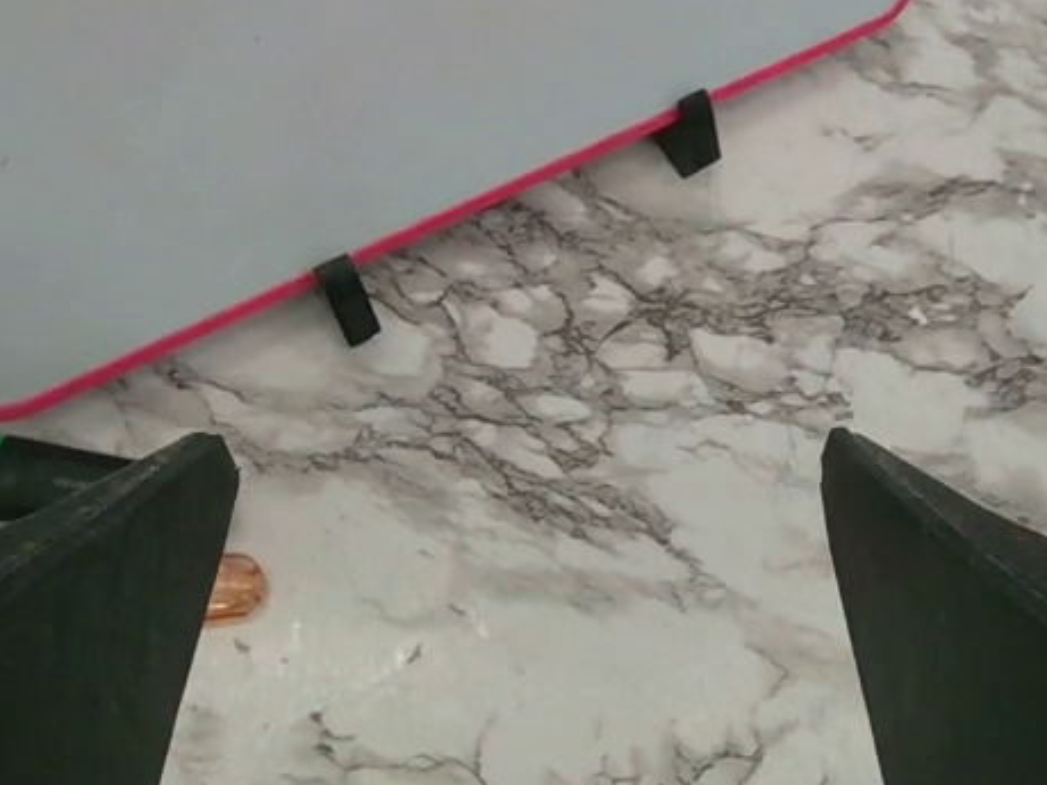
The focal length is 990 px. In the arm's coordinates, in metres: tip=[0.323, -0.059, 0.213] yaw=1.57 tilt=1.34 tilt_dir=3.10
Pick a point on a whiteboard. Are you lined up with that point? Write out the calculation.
Whiteboard: at (124, 35)
Spot straight below the gripper: (439, 652)
Offset right in the image ≈ -0.105 m
Offset up in the image ≈ 0.152 m
Image right, in the arm's axes = (cos(yaw), sin(yaw)) = (cos(1.57), sin(1.57)) = (0.001, 1.000)
Image up, in the arm's axes = (-sin(yaw), cos(yaw)) = (-1.000, 0.001)
Move = offset right * image right + offset up * image up = -0.105 * (0.001, 1.000) + 0.152 * (-1.000, 0.001) = (-0.152, -0.105) m
New position = tip + move = (0.323, -0.059) + (-0.152, -0.105) = (0.171, -0.164) m
Distance to move = sqrt((-0.152)^2 + (-0.105)^2) = 0.185 m
Lined up (within 0.02 m)? 0.185 >= 0.02, so no
